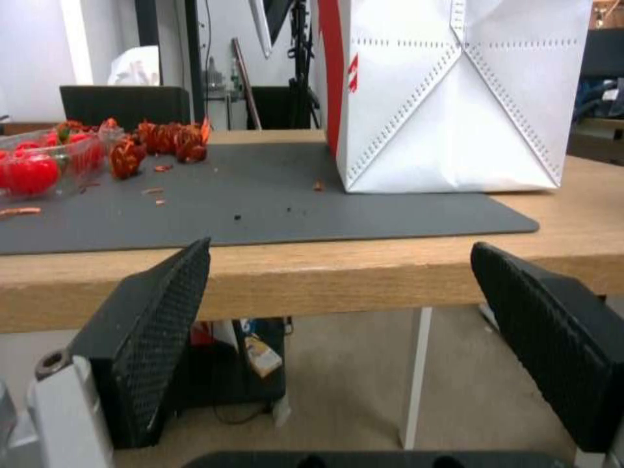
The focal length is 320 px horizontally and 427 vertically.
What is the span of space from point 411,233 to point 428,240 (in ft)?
0.037

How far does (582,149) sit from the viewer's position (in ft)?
3.389

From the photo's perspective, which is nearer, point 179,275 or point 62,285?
point 179,275

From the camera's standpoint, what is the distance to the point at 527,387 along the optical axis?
1.215m

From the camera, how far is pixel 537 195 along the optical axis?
27.5cm

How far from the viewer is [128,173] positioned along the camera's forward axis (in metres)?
0.348

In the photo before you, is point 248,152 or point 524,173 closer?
point 524,173

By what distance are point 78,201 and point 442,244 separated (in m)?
0.296

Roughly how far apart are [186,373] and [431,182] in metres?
1.159

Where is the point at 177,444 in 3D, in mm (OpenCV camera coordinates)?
(-438, 518, 1008)

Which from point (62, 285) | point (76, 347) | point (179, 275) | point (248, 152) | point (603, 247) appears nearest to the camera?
point (76, 347)

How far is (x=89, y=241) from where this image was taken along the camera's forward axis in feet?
0.647

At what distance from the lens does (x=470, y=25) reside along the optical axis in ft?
0.838

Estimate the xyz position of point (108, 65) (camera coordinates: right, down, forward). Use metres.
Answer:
(-0.523, -0.322, 0.797)

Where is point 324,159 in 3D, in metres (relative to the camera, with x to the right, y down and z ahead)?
(0.016, -0.073, 0.419)

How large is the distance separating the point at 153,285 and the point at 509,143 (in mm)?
292

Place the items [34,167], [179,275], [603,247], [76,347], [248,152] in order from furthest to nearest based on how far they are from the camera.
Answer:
[248,152], [34,167], [603,247], [179,275], [76,347]

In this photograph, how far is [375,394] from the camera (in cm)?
119.6

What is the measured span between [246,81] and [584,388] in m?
2.714

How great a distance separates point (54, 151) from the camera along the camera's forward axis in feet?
0.872

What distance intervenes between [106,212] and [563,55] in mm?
388

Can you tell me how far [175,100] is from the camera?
0.675 meters
